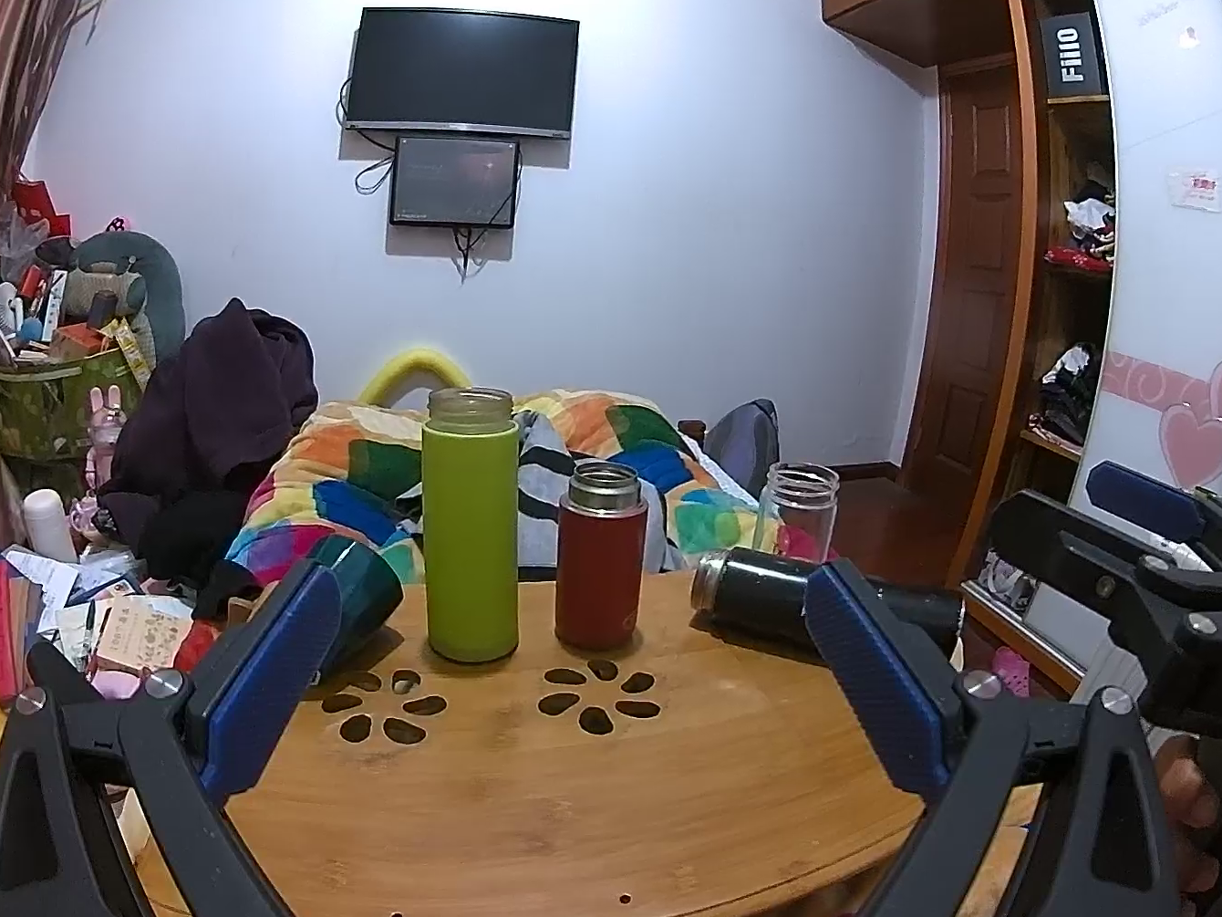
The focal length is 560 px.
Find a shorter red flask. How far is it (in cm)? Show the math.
Location: (599, 559)
Edges: (557, 555), (643, 558)
Span in pixels = sqrt((643 - 557)**2 + (558 - 555)**2) = 86 px
Physical span ~ 5.8 cm
Depth = focal length * physical span / span in pixels = 560 * 5.8 / 86 = 37.8 cm
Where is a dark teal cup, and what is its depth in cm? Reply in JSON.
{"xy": [360, 600], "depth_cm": 32.3}
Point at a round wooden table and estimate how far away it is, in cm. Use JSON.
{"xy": [556, 810], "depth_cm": 22.8}
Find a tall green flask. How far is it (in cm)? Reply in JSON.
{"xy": [471, 536], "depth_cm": 33.7}
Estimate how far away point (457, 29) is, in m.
1.51
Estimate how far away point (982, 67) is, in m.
1.65
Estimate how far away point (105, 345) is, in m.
1.22
